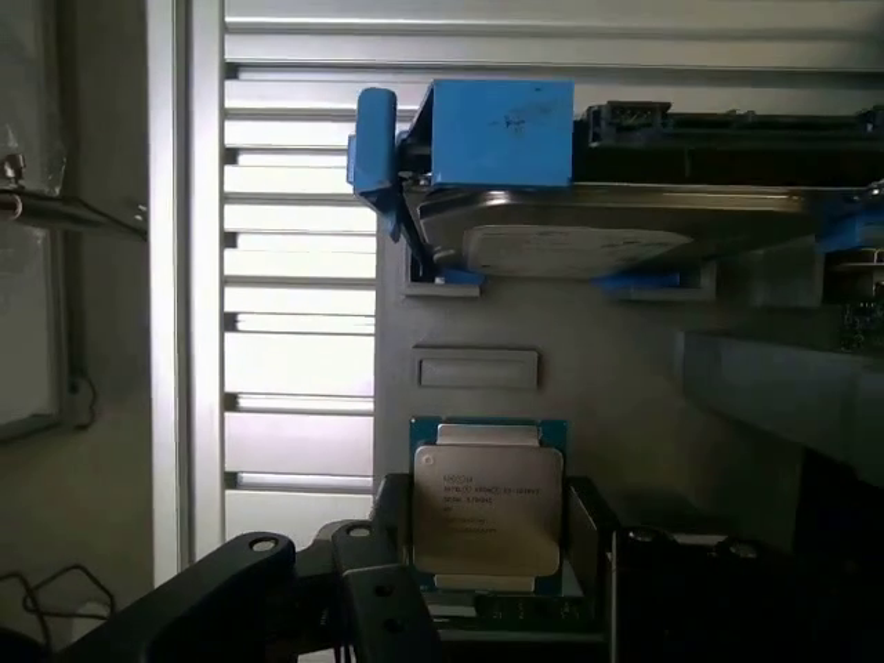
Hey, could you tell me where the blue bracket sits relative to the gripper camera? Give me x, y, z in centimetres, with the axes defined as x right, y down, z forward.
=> (2.0, -2.8, 9.8)
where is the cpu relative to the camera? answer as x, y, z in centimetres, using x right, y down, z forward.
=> (1.2, 4.3, 14.0)
